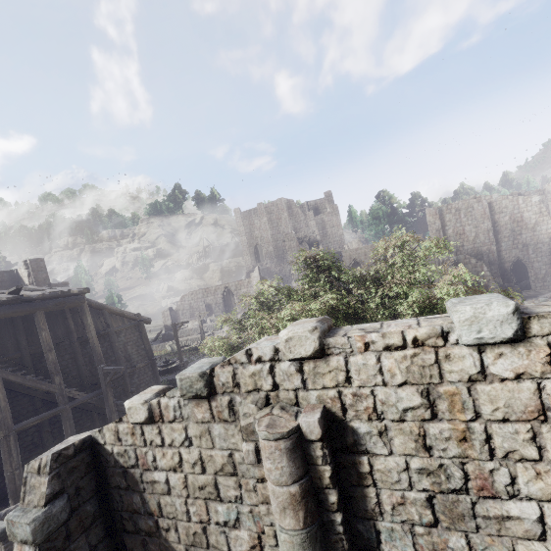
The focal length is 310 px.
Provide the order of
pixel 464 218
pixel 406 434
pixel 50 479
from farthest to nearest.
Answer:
pixel 464 218
pixel 50 479
pixel 406 434

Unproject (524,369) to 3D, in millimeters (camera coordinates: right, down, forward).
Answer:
(2787, 1061, 3501)

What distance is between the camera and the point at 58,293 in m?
15.7

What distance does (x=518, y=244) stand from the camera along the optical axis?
35.7 m

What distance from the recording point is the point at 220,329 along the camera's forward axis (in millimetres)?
41586

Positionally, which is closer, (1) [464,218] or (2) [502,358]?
(2) [502,358]

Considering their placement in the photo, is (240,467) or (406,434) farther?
(240,467)

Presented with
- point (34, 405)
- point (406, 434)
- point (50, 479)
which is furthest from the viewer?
point (34, 405)

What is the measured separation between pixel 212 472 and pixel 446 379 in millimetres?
4171

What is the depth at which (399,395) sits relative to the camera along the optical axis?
406 centimetres

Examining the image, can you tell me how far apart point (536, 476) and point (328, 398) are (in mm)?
2455

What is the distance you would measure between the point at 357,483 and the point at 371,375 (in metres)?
1.62

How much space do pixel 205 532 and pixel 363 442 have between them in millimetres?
3654

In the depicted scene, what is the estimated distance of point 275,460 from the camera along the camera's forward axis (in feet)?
13.8

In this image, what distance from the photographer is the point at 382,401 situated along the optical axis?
4149mm

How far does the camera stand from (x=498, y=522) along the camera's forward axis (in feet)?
12.2

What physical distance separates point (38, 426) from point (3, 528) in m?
9.07

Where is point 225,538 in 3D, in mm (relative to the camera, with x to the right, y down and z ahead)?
(-871, 4634, 5418)

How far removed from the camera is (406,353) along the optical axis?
3.98 meters

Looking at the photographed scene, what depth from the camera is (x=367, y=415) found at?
4251 millimetres

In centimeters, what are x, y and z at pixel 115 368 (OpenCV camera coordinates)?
(-773, 451, 1503)

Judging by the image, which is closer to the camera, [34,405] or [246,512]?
[246,512]

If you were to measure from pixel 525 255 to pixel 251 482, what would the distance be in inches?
1657
